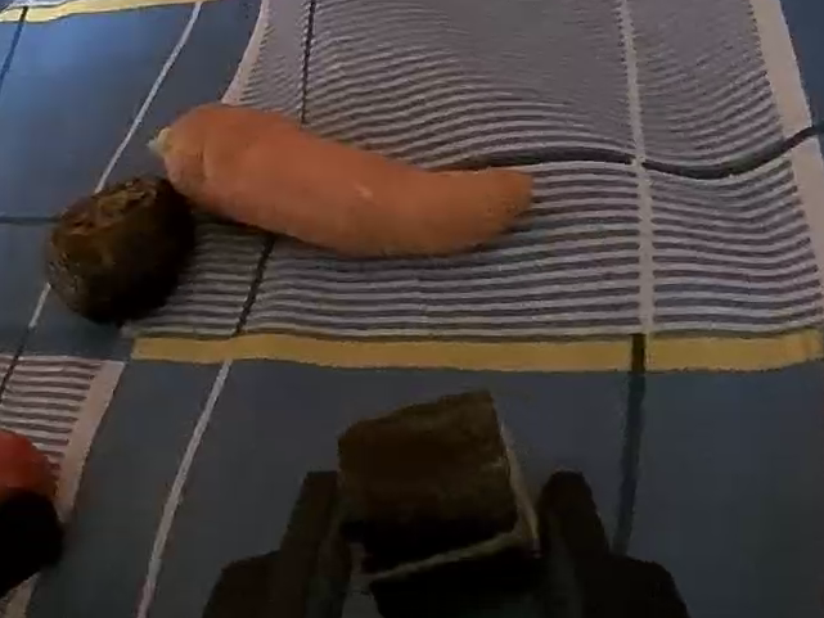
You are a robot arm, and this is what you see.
**Would pushing the dark chunk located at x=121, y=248 to the left, as seen from the camera, move it toward the carrot?**
no

**To move the dark chunk farther from the frame's centre, would a right or left pan of the camera help?**
right

**Where would you grab the carrot, its right or left side, to pull it out toward the nearest side edge of the image?**
left

